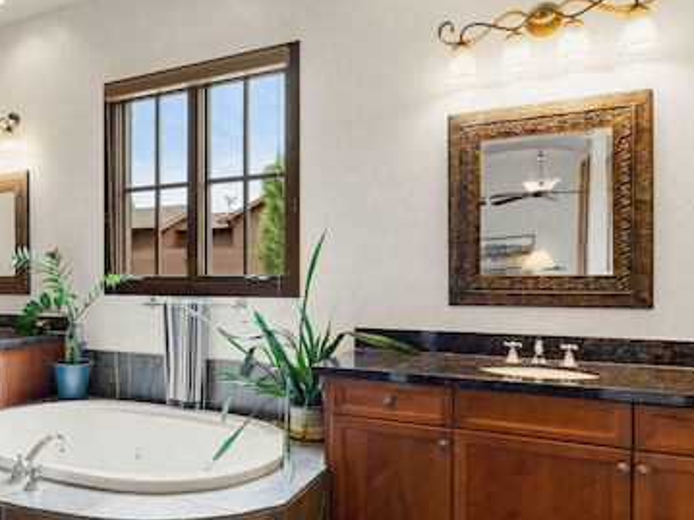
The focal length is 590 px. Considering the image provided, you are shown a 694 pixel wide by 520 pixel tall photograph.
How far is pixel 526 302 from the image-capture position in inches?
101

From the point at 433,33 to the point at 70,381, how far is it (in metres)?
2.60

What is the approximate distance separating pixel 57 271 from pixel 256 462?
2.08m

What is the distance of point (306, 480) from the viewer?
2.10m

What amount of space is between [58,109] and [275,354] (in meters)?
2.27

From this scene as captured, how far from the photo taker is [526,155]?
2.57 m

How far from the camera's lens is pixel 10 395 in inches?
119

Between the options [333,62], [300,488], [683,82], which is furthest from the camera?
[333,62]

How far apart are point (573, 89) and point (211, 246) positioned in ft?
6.01

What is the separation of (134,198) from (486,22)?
2.06 m

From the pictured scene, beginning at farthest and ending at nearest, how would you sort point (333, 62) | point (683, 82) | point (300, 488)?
point (333, 62) → point (683, 82) → point (300, 488)

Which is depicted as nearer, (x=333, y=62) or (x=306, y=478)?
(x=306, y=478)

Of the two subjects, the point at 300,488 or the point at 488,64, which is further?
the point at 488,64

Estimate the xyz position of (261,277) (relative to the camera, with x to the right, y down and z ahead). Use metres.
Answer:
(-0.45, 0.09, 2.99)

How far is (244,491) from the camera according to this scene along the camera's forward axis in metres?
1.94

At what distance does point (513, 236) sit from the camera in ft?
8.46

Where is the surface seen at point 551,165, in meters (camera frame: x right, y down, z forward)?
(0.79, -0.37, 2.55)

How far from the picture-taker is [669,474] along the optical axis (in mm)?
1922

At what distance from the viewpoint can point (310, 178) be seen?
9.50 ft

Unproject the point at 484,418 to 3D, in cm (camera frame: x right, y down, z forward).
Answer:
(45, 54, 208)

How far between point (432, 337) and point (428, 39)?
4.29 ft

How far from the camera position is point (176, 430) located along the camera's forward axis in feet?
9.27

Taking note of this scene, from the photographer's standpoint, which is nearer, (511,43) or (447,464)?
(447,464)
